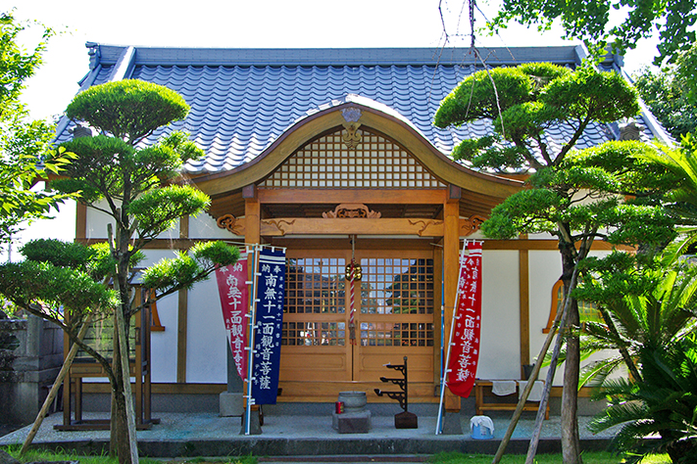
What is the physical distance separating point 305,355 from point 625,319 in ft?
18.6

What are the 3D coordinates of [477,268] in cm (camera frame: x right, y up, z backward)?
(203, -58, -962)

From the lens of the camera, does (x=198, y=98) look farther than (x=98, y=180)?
Yes

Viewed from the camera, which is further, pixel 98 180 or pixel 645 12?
pixel 98 180

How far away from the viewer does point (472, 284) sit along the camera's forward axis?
9.58 m

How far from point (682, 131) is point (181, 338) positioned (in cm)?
1227

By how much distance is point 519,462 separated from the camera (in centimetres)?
758

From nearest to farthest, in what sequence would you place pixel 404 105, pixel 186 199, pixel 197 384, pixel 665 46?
1. pixel 665 46
2. pixel 186 199
3. pixel 197 384
4. pixel 404 105

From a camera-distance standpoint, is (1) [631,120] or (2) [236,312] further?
(1) [631,120]

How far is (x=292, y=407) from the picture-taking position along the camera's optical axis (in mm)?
10502

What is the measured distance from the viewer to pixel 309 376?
36.1 feet

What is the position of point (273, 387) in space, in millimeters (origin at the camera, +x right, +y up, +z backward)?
(-1118, -2331, -9115)

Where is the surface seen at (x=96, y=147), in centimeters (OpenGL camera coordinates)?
(-279, 94, -675)

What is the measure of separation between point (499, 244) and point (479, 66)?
205 inches

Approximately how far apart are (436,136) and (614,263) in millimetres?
5898

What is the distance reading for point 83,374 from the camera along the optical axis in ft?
30.5

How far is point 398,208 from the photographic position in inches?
427

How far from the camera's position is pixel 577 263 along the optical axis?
6.66m

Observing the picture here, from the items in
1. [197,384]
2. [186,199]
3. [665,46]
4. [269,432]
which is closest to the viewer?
[665,46]

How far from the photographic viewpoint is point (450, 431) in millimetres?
8878

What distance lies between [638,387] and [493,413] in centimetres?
417

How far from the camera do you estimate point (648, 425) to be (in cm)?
656

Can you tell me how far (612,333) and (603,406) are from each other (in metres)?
4.28
